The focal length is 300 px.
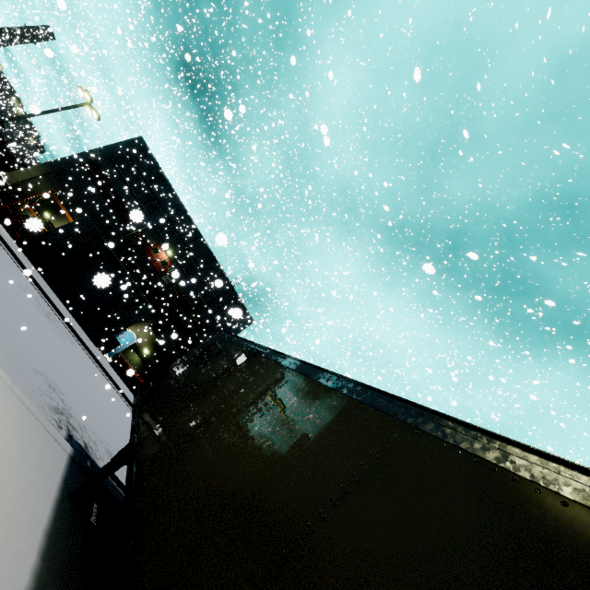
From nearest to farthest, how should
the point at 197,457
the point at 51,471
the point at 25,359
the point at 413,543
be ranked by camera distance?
the point at 413,543, the point at 197,457, the point at 51,471, the point at 25,359

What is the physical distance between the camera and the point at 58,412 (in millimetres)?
7867

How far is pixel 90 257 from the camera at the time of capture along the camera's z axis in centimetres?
2342

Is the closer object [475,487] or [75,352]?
[475,487]

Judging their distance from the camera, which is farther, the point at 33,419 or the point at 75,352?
the point at 75,352

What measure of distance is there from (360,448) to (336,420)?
49cm

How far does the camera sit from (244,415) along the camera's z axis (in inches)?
159

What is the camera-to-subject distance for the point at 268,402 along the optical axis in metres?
4.02

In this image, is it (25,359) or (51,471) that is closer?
(51,471)

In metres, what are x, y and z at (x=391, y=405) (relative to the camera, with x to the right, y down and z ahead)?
(0.92, 1.06, 2.83)

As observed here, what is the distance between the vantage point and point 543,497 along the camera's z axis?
1649 mm

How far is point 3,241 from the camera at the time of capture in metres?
17.2

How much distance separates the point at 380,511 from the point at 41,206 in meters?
37.2

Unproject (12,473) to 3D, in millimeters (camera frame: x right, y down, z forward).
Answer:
(-3822, 2413, 3990)

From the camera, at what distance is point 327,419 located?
3.11m

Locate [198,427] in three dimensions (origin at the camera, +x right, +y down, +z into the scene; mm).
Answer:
(-1431, 1965, 4383)

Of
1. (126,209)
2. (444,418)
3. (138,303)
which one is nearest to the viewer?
(444,418)

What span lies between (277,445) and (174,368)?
5.86 m

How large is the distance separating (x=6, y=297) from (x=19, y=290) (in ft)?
11.0

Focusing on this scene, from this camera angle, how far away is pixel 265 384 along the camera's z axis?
4.52 metres

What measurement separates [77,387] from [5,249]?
1169 centimetres

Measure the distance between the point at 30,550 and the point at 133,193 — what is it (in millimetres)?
35277

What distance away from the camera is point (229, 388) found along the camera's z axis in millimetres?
5086
